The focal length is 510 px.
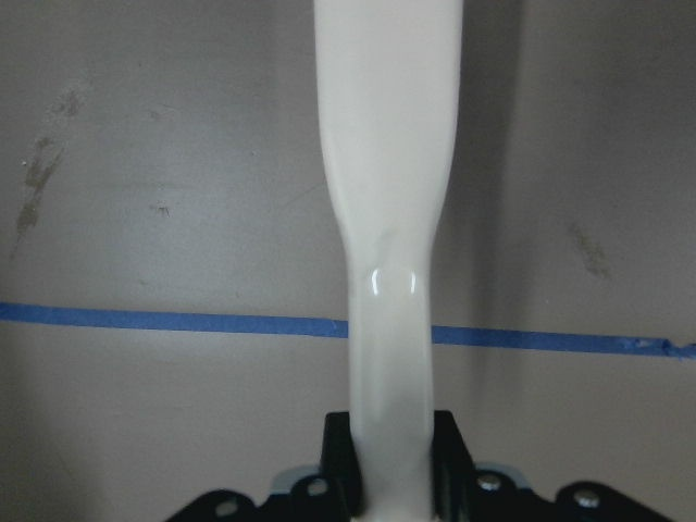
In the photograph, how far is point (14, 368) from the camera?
246 mm

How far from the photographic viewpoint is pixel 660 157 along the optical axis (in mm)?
216

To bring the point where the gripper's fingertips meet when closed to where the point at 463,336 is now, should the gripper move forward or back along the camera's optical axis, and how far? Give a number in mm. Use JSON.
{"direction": "forward", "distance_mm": 78}

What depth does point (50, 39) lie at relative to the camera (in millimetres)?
207

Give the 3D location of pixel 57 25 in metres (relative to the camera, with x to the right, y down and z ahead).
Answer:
(-0.120, -0.097, 0.206)

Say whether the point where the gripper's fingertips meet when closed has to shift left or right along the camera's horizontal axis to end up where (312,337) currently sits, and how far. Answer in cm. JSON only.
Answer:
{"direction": "left", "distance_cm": 3.0}

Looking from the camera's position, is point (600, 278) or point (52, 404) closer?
point (600, 278)

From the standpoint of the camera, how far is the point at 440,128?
132mm

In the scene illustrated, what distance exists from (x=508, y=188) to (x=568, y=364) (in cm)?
9.1

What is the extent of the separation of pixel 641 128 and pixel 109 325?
9.98 inches

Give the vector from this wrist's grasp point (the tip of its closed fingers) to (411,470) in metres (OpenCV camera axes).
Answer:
(0.004, -0.003, -0.029)

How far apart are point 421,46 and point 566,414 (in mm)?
198

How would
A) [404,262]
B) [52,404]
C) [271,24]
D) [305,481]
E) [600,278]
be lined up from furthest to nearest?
[52,404]
[600,278]
[271,24]
[404,262]
[305,481]

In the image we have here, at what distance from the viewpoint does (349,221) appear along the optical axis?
142mm

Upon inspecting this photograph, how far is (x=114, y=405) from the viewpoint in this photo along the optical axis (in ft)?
0.821

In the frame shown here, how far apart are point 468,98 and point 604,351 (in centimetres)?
13.5

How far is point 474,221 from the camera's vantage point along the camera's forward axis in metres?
0.224

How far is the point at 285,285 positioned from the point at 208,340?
0.154 ft

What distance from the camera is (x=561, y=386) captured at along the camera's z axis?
24.4 centimetres

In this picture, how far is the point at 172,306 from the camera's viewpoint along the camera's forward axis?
0.236 meters

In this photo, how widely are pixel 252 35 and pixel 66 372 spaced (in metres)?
0.181

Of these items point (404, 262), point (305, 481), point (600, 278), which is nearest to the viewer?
point (305, 481)

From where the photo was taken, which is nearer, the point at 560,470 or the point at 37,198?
the point at 37,198

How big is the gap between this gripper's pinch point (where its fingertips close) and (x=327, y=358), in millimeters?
85

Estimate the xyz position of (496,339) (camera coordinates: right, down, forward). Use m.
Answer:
(0.069, 0.037, 0.238)

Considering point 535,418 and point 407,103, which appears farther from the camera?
point 535,418

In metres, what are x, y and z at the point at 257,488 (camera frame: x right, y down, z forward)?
(-0.048, 0.118, 0.261)
